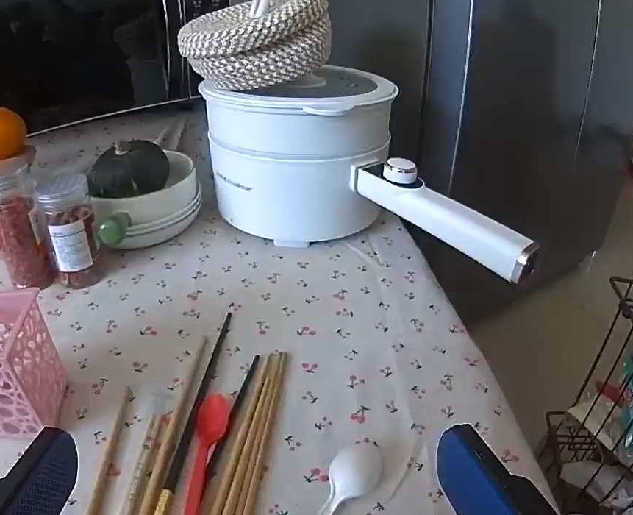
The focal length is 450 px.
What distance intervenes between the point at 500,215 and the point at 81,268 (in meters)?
0.638

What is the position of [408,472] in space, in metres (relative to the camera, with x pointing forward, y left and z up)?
(0.297, -0.070, -0.153)

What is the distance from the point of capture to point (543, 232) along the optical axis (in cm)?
86.6

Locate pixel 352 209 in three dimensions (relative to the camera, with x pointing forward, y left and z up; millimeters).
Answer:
(522, -42, 56)

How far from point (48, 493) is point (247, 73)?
42.9 centimetres

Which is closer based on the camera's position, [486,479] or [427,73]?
[486,479]

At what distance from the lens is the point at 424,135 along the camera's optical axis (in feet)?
2.055

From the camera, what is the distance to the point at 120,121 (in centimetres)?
66.0

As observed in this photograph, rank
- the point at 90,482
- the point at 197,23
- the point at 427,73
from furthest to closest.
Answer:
the point at 427,73, the point at 197,23, the point at 90,482

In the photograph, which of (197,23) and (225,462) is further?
(197,23)

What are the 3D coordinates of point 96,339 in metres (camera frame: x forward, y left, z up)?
(0.391, 0.209, -0.076)

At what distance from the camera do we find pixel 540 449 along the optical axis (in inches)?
18.27

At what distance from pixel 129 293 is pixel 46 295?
0.329 ft

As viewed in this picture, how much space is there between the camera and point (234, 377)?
0.370 metres

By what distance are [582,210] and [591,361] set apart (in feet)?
1.163

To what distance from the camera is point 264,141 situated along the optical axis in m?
0.460

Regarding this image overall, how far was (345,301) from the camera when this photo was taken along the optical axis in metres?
0.464

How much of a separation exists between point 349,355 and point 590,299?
0.929 metres

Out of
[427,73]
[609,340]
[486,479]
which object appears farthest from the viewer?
[609,340]

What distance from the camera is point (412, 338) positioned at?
42.2 centimetres

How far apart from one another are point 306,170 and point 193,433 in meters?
0.287

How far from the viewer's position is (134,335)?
402mm

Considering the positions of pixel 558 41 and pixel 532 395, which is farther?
pixel 532 395
